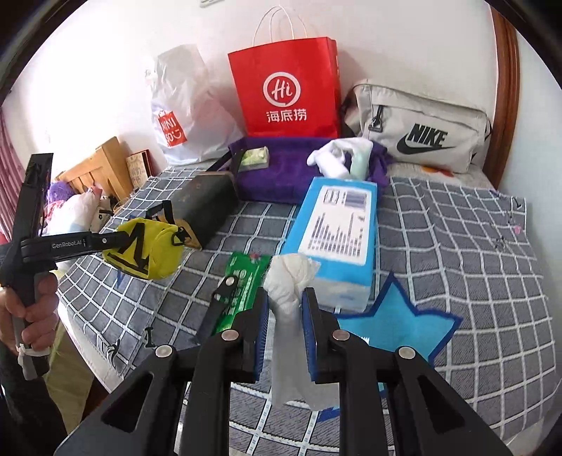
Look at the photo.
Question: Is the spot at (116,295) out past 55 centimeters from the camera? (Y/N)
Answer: N

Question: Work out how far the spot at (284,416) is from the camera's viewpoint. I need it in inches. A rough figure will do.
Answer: 6 inches

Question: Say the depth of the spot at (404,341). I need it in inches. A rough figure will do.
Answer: 7 inches

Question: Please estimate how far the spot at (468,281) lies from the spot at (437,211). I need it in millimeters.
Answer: 137 millimeters

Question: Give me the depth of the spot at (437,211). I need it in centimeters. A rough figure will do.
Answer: 29 centimeters

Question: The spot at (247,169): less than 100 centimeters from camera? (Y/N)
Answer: Y

